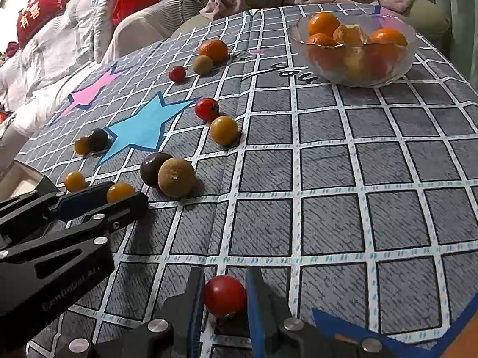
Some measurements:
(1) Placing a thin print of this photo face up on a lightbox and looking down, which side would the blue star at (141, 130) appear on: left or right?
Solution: left
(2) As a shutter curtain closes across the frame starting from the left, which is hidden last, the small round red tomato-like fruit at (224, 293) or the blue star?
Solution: the small round red tomato-like fruit
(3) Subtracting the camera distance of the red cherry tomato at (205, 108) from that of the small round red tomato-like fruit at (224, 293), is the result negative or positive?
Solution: negative
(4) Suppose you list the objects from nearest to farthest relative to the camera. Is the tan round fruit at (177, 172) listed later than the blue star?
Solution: no
